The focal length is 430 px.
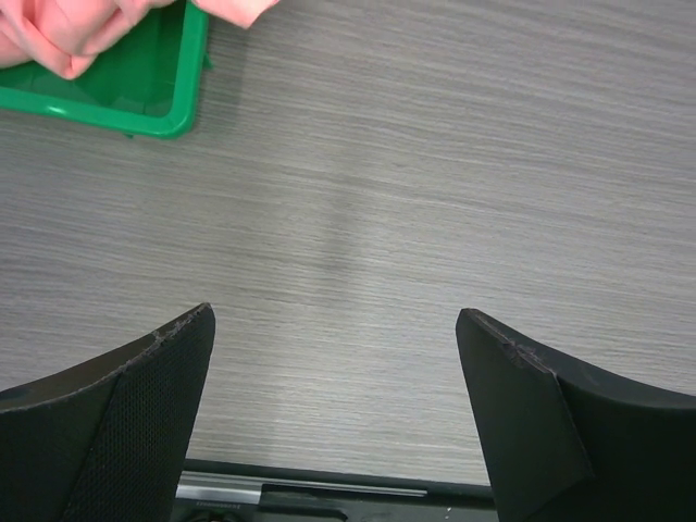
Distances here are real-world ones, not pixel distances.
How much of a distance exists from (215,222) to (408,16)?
8.46 inches

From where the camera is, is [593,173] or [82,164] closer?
[82,164]

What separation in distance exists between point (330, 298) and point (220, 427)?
12.9 centimetres

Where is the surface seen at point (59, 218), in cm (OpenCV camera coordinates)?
(-20.7, -3.2, 30.2)

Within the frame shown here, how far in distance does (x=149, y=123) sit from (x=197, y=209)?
0.258ft

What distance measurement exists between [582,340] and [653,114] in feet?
0.652

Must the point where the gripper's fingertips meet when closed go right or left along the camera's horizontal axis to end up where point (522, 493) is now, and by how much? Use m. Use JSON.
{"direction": "right", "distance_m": 0.044}

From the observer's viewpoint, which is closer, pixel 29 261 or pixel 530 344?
pixel 530 344

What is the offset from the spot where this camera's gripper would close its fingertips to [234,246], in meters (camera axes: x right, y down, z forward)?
(-0.082, -0.031, 0.169)

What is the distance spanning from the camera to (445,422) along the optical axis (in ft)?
1.133

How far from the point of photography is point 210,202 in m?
0.314

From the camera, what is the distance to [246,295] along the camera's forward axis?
12.64 inches

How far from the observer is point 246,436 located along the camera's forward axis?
1.072ft

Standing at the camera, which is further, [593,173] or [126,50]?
[593,173]

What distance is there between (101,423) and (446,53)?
0.340 metres

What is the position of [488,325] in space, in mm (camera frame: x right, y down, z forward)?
(40, 18, 123)

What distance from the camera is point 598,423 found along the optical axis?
0.070m

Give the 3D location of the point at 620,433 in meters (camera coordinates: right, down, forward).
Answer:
(0.041, 0.026, 0.064)

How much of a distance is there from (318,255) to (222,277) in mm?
73

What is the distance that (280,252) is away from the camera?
323 mm

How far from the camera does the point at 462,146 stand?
13.21 inches

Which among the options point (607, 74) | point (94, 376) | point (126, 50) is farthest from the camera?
point (607, 74)

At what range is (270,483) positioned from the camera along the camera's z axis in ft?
1.088

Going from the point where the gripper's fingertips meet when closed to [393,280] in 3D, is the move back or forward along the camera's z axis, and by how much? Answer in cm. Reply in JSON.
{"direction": "forward", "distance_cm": 18.5}

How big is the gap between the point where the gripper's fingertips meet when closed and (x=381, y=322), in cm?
19.0

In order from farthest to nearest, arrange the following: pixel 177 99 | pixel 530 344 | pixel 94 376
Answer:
pixel 177 99 > pixel 530 344 > pixel 94 376

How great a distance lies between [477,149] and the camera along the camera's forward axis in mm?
337
